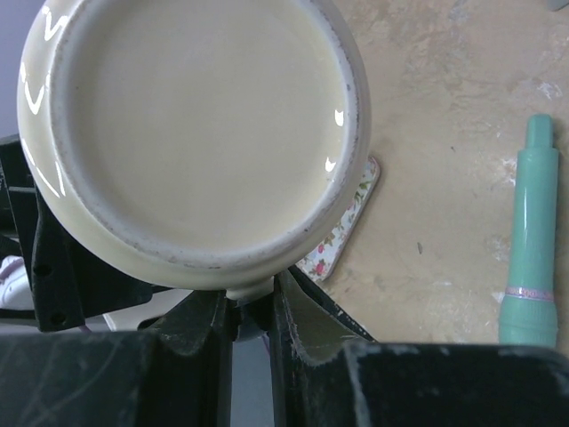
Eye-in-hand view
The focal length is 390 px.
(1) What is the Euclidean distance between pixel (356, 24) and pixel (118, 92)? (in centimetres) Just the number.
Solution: 62.3
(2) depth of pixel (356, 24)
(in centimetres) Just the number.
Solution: 62.7
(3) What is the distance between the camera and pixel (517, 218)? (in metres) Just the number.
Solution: 0.377
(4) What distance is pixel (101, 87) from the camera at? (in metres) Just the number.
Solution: 0.087
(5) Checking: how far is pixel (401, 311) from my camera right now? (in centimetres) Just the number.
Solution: 50.1
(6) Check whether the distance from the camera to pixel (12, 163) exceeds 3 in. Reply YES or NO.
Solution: YES
